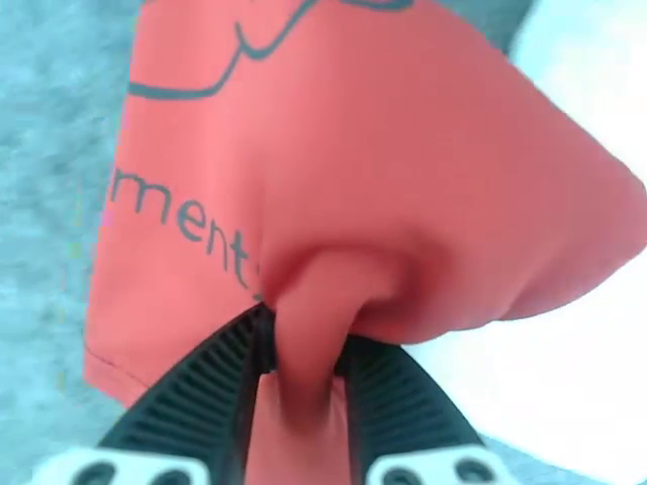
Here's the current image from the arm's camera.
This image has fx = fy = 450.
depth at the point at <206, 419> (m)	0.087
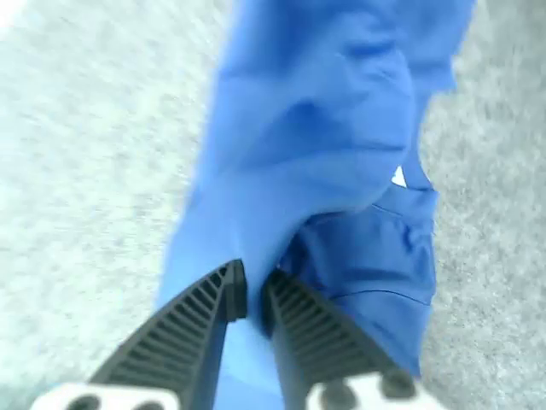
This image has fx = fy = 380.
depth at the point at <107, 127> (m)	0.313
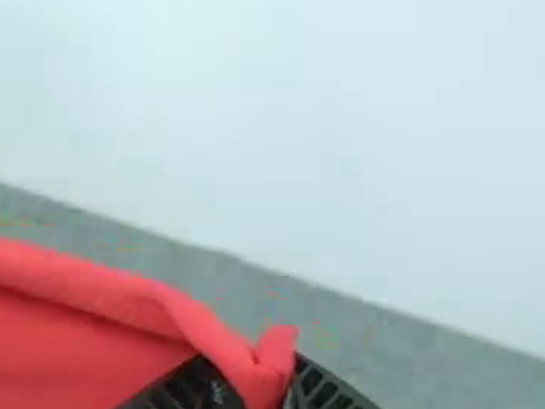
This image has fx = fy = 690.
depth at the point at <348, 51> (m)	0.500
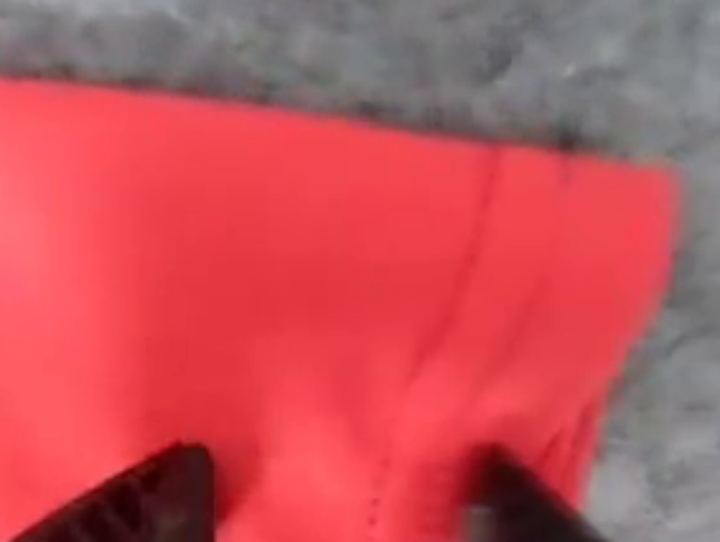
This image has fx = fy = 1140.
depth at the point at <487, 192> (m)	0.104
